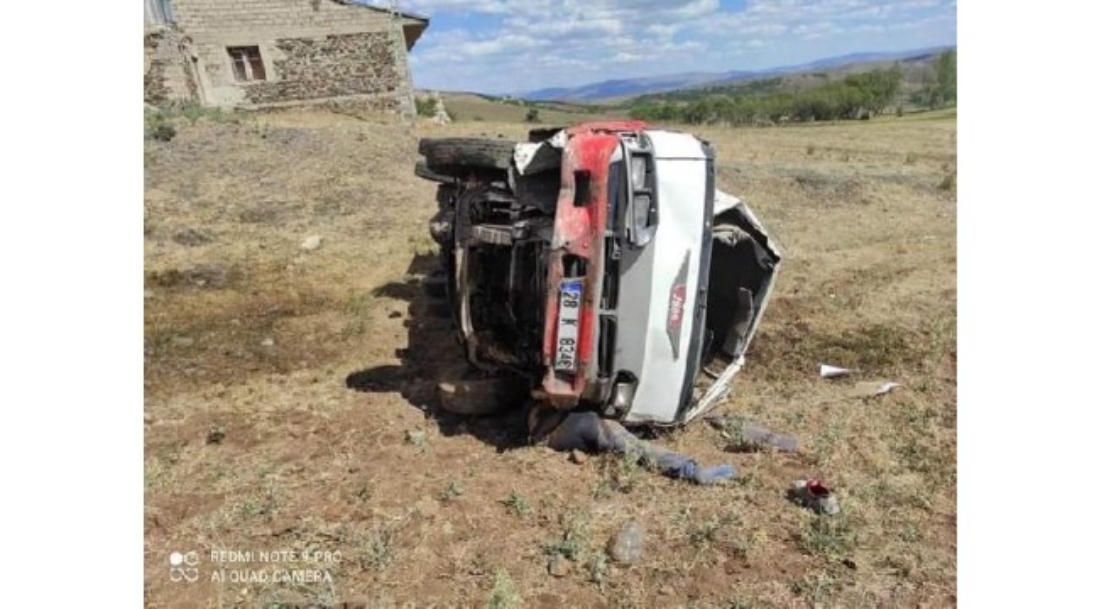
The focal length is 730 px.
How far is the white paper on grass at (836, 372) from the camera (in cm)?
527.0
